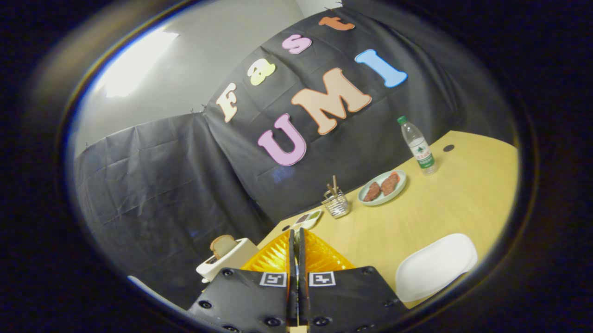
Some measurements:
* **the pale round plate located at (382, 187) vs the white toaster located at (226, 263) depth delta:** 21.5 centimetres
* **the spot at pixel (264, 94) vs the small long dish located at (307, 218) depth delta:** 18.9 centimetres
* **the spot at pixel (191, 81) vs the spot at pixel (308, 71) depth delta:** 20.7 centimetres
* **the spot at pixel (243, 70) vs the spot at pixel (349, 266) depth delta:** 83.0 centimetres
